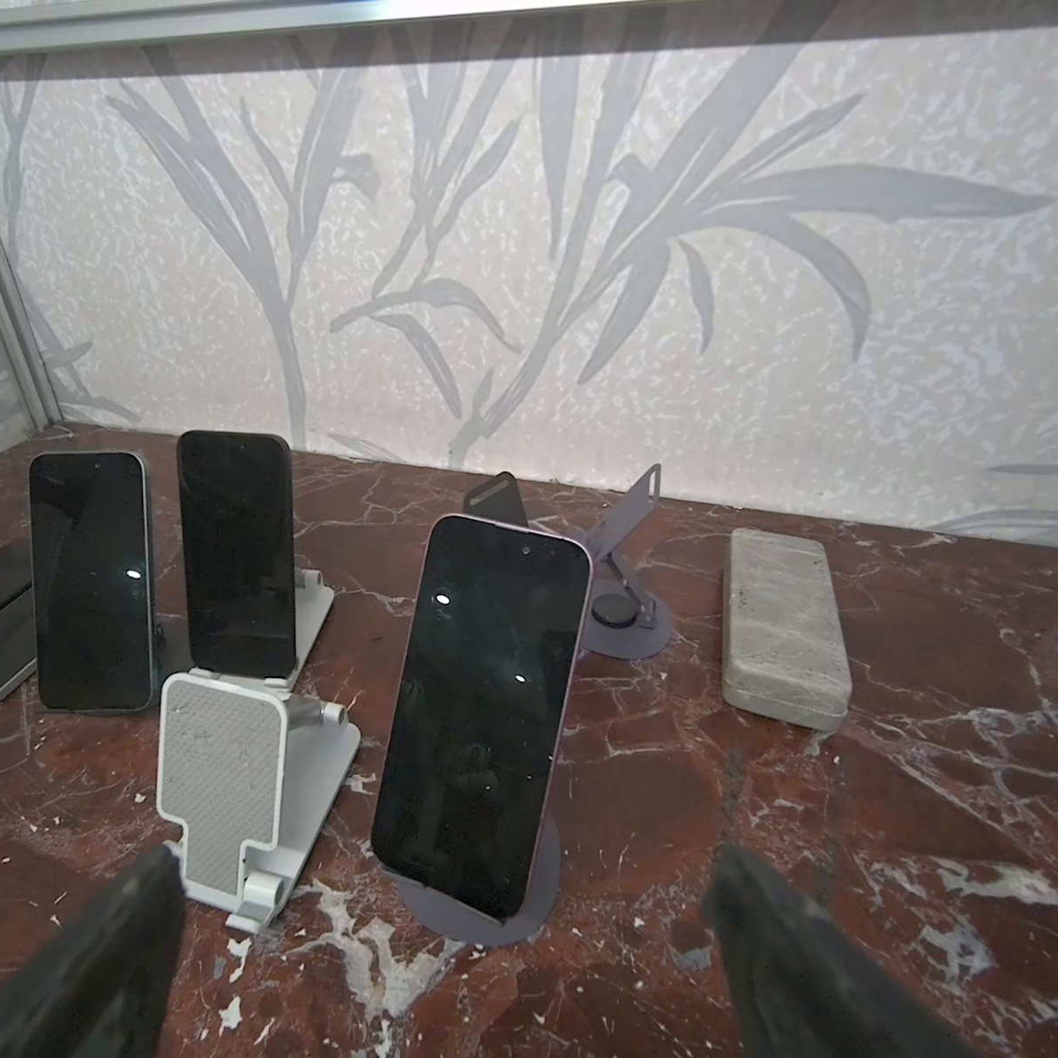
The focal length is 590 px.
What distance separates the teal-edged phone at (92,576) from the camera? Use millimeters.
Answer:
About 357 mm
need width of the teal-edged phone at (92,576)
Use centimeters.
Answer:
About 7.3 cm
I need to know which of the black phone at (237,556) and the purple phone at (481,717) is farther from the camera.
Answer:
The black phone
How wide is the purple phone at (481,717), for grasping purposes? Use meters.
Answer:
About 0.069 m
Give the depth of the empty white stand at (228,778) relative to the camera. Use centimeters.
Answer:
About 27.0 cm
